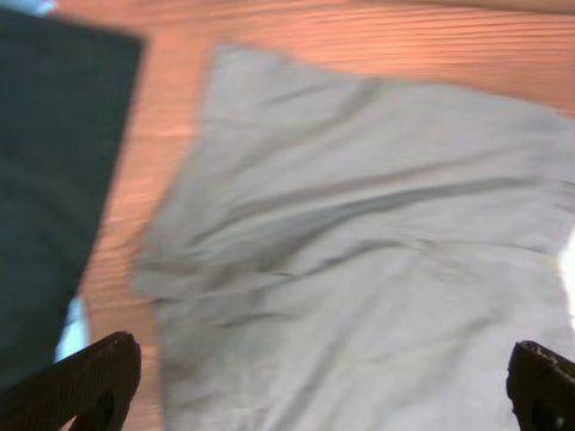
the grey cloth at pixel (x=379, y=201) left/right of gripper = right
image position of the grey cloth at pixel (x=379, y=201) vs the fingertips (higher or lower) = higher
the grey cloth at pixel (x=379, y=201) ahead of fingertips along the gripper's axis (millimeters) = 342
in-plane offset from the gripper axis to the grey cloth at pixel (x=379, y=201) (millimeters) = 61 right, 111 down
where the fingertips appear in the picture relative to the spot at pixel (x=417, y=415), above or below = above
